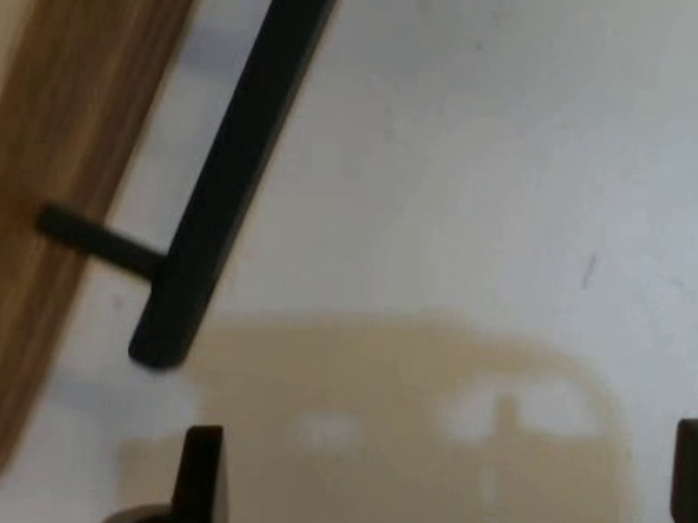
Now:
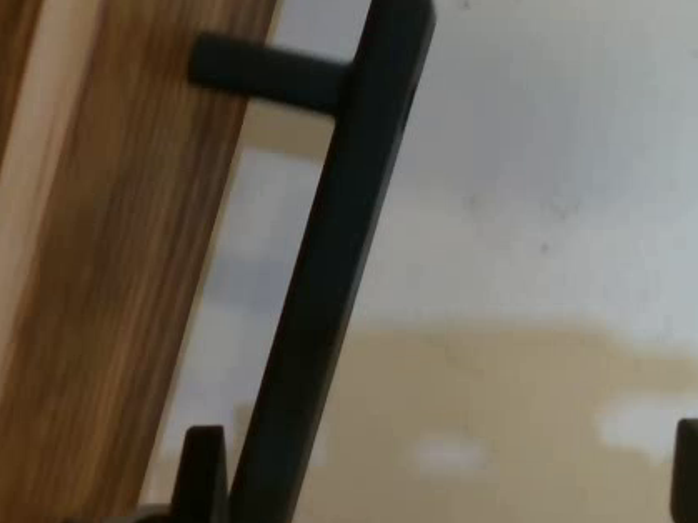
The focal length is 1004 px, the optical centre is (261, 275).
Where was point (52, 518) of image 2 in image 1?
[38, 191]
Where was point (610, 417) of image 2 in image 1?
[510, 191]
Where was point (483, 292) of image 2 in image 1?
[421, 79]
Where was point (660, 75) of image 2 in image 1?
out of view
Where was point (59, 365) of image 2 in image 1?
[64, 48]
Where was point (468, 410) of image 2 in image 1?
[394, 178]
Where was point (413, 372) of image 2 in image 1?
[352, 142]
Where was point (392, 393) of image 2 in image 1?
[332, 159]
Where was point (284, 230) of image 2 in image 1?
[255, 11]
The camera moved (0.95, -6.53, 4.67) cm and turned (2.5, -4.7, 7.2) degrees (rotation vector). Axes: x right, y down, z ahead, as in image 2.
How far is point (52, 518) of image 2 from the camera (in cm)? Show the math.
Match in image 1: (38, 191)
Lens distortion: small
With the camera's turn undone = (38, 191) rotated by (-2.5, 4.7, -7.2) degrees = (117, 259)
Disparity in y = 259 - 518 = -259 px
Pixels from centre = 259 - 275 = -16 px
Depth = (focal length · move down - pixels from centre · move ahead) / disparity = (1004 · (-6.53) - (-16) · 4.67) / (-259) = (-6556.12 - (-74.72)) / (-259) = -6481.4 / (-259) = 25.0 cm
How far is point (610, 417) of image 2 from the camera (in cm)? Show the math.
Match in image 1: (510, 191)
Lens distortion: small
With the camera's turn undone = (510, 191) rotated by (-2.5, 4.7, -7.2) degrees = (588, 197)
Disparity in y = 197 - 417 = -220 px
Pixels from centre = 197 - 275 = -78 px
Depth = (focal length · move down - pixels from centre · move ahead) / disparity = (1004 · (-6.53) - (-78) · 4.67) / (-220) = (-6556.12 - (-364.26)) / (-220) = -6191.86 / (-220) = 28.1 cm
